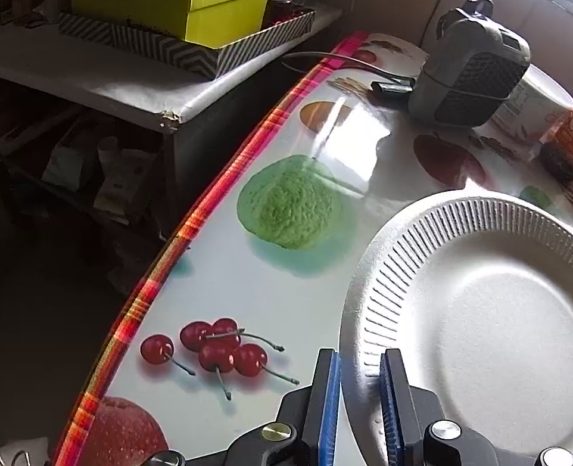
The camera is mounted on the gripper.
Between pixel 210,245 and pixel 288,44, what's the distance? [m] 0.360
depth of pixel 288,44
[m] 0.466
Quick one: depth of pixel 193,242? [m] 0.229
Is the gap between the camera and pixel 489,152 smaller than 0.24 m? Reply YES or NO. NO
